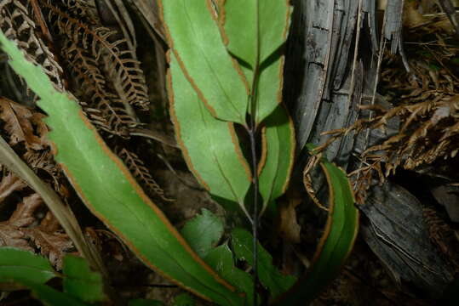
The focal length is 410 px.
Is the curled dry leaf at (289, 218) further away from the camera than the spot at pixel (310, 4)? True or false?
true
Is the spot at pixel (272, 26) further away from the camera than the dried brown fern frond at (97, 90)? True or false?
false
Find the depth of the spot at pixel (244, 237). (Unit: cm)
It's about 14.4 cm away.
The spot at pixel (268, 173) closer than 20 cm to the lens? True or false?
true
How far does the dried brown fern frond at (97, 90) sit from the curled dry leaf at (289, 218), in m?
Around 0.092 m, point to point.
